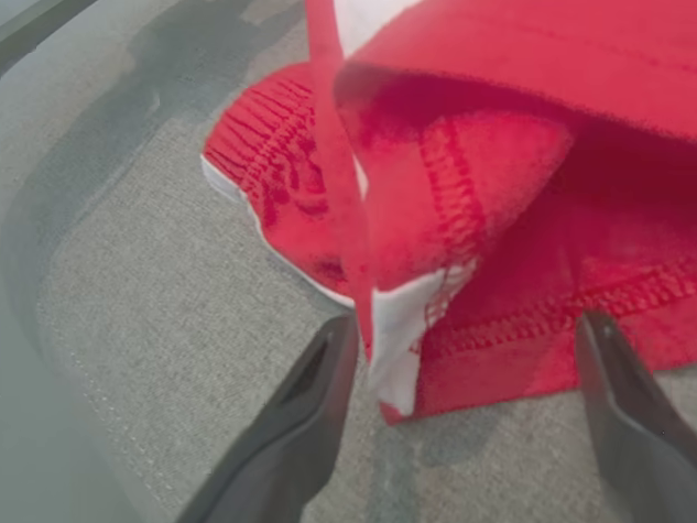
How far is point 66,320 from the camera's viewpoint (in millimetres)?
231

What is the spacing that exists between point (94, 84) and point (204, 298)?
24.3 cm

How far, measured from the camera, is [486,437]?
10.9 centimetres

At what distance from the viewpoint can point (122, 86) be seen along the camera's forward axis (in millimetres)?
342

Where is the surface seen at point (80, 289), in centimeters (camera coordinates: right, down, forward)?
(-10.3, 1.1, 23.7)

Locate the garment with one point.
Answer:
(692, 19)

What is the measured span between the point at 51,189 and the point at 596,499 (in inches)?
11.57

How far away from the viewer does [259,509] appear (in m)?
0.070

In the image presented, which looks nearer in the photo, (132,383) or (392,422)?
(392,422)

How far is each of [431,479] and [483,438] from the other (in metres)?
0.014

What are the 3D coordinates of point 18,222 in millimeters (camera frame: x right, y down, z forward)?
(-161, -18, 304)

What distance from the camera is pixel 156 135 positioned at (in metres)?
0.277

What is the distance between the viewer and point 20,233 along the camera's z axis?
29.6 cm

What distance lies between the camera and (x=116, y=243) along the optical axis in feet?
0.785

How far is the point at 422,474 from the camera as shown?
0.372 ft

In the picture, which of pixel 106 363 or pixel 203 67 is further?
pixel 203 67

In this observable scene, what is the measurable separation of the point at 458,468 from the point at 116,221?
0.191 meters

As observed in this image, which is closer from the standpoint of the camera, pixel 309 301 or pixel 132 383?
pixel 309 301
